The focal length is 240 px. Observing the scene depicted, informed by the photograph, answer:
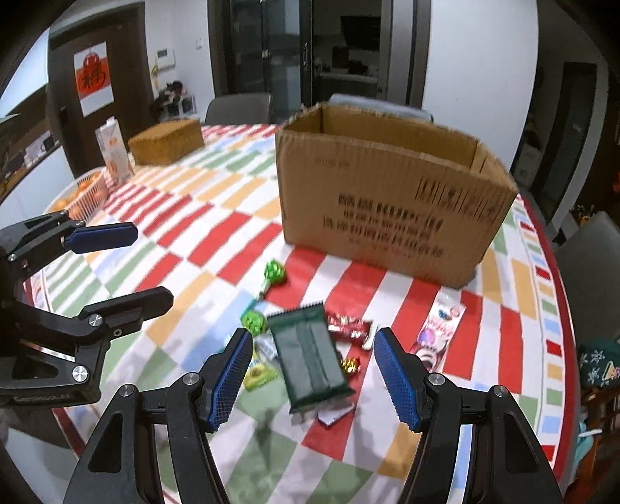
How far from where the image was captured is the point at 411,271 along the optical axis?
0.871 feet

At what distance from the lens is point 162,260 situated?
0.29 metres

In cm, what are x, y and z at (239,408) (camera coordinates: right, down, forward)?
(-6.6, 12.4, 17.8)

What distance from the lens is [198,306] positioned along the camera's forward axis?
0.25 m

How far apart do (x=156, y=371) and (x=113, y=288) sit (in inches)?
6.52

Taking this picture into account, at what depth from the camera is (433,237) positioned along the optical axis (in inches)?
8.55

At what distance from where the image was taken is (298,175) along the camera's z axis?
22.1 cm

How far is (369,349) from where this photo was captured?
206mm

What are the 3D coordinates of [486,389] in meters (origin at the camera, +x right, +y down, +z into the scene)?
(0.178, 0.126, 0.175)

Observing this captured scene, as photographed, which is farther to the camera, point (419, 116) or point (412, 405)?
point (419, 116)

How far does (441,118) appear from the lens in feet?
3.20

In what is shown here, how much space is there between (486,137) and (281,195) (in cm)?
132.8

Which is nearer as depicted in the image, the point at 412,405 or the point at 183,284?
the point at 412,405

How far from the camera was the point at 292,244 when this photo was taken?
0.31 meters

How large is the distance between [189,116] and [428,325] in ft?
7.61

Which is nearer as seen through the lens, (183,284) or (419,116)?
(183,284)

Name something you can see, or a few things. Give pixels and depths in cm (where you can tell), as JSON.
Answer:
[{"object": "dark green packet", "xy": [307, 356], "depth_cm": 18.4}, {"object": "red wrapper", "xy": [348, 326], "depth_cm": 21.5}, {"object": "pink packet", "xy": [440, 328], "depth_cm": 21.7}, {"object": "carton", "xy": [114, 153]}, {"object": "small yellow-green pack", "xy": [260, 373], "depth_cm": 19.4}]

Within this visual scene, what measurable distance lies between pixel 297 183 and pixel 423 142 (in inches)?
7.54
